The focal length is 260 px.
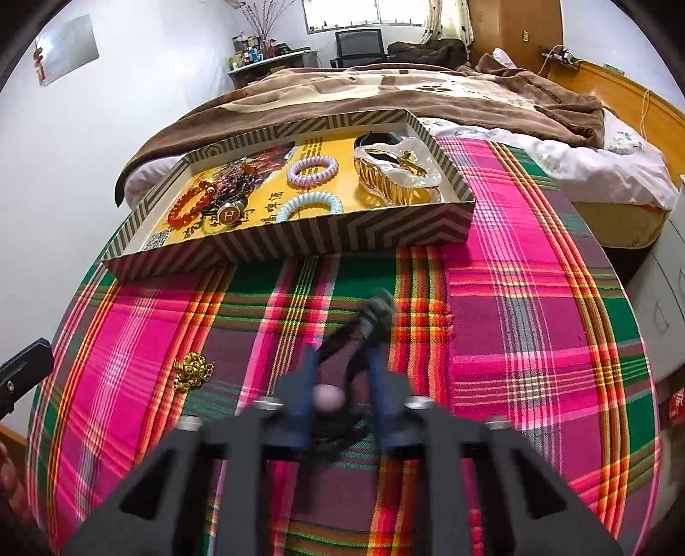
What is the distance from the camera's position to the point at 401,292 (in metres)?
0.15

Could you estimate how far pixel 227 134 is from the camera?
1.749ft

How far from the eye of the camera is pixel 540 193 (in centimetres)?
19.7

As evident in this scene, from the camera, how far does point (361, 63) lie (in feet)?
5.71

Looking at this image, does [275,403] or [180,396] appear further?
[180,396]

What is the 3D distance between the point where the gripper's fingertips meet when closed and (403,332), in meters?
0.04

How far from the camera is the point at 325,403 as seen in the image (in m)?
0.10

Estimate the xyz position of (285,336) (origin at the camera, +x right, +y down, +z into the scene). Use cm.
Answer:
(-3.1, 2.8, 14.5)

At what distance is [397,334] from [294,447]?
0.284 feet

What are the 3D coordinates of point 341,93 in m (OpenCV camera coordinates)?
(0.003, -0.652, 0.710)

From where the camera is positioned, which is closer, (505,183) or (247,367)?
(247,367)

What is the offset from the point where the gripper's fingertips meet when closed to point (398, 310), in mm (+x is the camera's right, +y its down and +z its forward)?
(31, -24, 15)

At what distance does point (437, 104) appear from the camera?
56.6cm

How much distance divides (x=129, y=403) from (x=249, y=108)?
2.824 ft

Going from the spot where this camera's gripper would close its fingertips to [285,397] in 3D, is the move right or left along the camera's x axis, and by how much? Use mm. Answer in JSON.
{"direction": "left", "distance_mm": 20}

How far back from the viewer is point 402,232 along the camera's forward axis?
0.16 meters

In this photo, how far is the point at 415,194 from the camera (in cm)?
16.0

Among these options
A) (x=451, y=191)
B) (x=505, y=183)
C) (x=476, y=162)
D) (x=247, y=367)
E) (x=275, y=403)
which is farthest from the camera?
(x=476, y=162)

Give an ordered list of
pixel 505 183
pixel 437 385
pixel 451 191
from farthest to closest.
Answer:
pixel 505 183, pixel 451 191, pixel 437 385

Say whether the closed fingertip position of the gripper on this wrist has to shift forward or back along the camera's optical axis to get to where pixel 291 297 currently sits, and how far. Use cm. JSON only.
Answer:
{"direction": "forward", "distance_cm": 3.2}

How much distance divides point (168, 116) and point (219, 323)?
1.88 m

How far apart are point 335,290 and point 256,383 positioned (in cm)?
7.2

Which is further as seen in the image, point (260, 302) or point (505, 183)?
point (505, 183)

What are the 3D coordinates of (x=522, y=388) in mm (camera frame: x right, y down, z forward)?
(93, 52, 103)

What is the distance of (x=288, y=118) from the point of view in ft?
1.78

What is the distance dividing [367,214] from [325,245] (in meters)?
0.04

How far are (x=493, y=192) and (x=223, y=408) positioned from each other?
0.27 m
